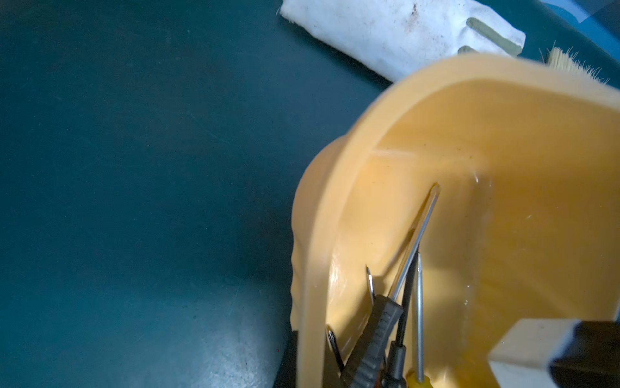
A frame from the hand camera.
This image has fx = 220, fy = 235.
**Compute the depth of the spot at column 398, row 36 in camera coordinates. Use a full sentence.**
The camera is separated from the spot at column 398, row 36 by 0.186 meters.

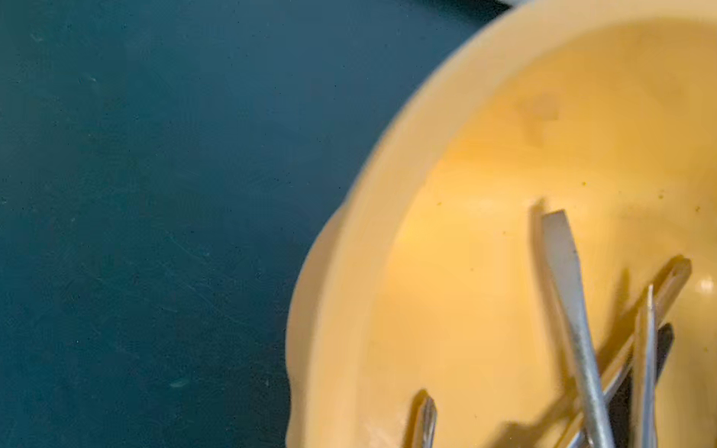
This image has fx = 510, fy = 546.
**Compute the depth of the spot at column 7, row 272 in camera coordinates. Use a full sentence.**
The camera is separated from the spot at column 7, row 272 by 0.146 meters.

